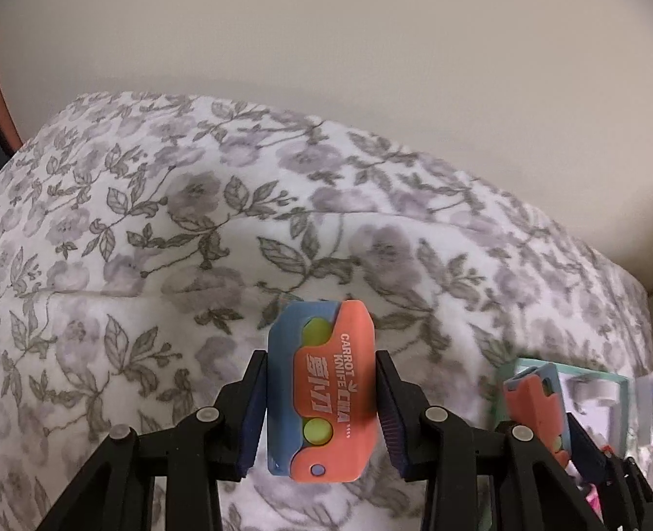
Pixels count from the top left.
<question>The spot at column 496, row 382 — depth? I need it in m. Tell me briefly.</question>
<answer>Somewhere near 0.225 m.</answer>
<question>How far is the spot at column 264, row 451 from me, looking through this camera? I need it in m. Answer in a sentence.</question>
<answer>I'd say 0.181 m.</answer>
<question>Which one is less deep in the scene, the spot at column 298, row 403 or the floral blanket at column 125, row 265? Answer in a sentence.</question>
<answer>It looks like the spot at column 298, row 403 is nearer.</answer>
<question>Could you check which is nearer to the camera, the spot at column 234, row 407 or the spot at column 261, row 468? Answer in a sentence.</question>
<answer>The closer one is the spot at column 234, row 407.</answer>
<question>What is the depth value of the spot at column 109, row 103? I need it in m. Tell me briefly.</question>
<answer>0.392 m from the camera.</answer>
